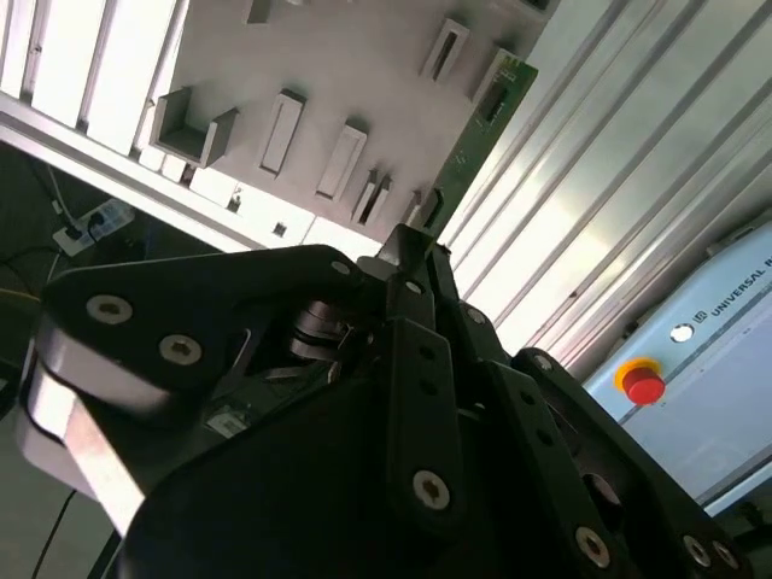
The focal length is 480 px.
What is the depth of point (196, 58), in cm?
31.3
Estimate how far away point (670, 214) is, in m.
0.363
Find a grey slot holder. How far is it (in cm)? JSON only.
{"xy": [199, 147], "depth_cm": 32.1}
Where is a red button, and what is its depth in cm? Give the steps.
Location: (642, 382)
Endpoints: (629, 372), (657, 400)
Apparent size = sqrt((657 - 629)^2 + (400 - 372)^2) = 40 px
Real size ≈ 3.1 cm
Depth = focal length * real size / apparent size = 480 * 3.1 / 40 = 37.2 cm
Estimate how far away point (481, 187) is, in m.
0.358
